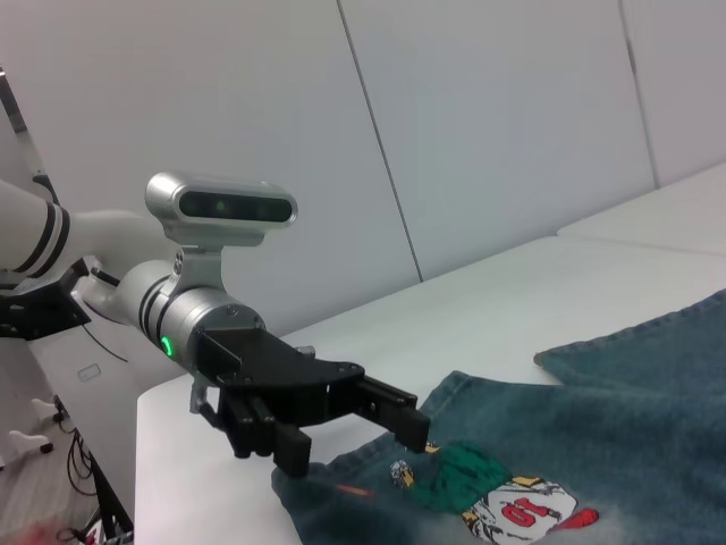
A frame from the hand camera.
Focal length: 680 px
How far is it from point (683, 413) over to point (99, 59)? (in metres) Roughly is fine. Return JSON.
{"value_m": 0.72}
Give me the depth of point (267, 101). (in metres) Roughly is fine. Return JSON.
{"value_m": 0.86}
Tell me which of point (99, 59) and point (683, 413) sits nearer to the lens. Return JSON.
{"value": "point (683, 413)"}
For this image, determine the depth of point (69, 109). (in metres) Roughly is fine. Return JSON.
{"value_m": 0.80}
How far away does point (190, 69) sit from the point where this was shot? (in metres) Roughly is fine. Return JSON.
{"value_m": 0.83}
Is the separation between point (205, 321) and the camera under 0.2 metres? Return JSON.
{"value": false}
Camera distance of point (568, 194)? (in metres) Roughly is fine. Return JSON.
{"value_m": 1.00}
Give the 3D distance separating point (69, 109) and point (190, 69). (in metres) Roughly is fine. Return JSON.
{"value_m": 0.15}
